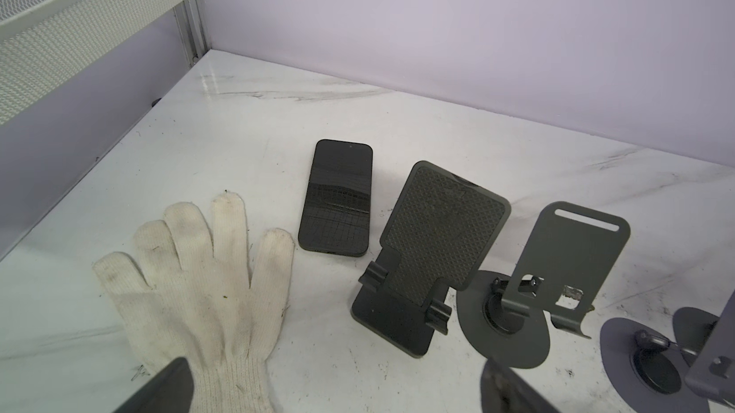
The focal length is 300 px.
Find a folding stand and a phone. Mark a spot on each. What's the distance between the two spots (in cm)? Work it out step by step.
Folding stand: pixel (446, 219), depth ≈ 21.4 cm
Phone: pixel (336, 210), depth ≈ 33.0 cm
Difference in the image plane ≈ 8.0 cm
Depth difference = 33.0 - 21.4 = 11.6 cm
Distance = sqrt(difference in the image plane^2 + depth difference^2) = sqrt(8.0^2 + 11.6^2) = 14.1 cm
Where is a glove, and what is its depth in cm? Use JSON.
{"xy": [194, 312], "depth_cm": 24.8}
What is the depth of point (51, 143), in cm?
32.3
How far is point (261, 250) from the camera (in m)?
0.288
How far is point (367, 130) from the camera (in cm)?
41.6
